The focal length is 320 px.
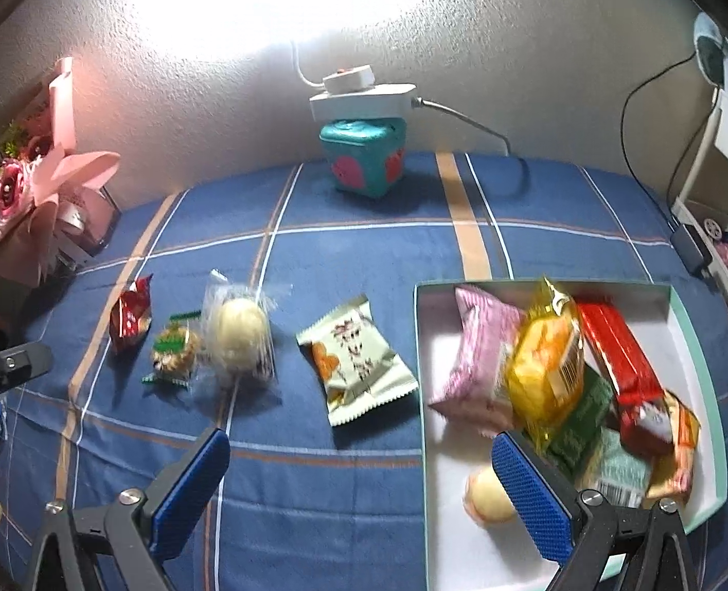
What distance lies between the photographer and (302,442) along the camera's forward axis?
0.669 ft

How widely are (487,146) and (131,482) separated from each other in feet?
1.902

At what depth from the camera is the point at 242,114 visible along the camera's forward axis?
1.205 ft

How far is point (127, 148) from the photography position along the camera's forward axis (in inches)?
14.72

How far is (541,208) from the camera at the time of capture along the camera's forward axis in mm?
328

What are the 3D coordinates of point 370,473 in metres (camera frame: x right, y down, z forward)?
(0.005, 0.117, 0.187)

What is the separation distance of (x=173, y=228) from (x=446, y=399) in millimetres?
415

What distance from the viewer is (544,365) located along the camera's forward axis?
0.153 m

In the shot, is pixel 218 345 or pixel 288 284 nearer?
pixel 218 345

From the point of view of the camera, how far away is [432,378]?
220mm

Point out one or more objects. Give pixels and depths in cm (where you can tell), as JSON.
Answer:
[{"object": "red packet", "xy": [131, 320], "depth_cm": 25.5}, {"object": "teal box", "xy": [363, 155], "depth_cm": 31.1}, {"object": "white power strip", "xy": [363, 96], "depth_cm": 28.5}, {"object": "clear-wrapped white bun", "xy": [240, 333]}, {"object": "green-edged round cookie pack", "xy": [174, 349], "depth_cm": 23.9}, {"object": "pale green packet", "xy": [358, 361], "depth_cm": 22.0}]

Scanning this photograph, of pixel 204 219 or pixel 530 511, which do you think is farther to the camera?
pixel 204 219

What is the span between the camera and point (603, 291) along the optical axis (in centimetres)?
23.2

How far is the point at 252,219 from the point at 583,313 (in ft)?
1.197

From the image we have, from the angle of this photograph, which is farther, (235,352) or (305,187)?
(305,187)

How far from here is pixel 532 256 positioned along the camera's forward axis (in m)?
0.282

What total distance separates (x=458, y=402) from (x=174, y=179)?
52.5 centimetres

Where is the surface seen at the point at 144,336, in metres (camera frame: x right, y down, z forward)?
(-0.235, 0.036, 0.278)
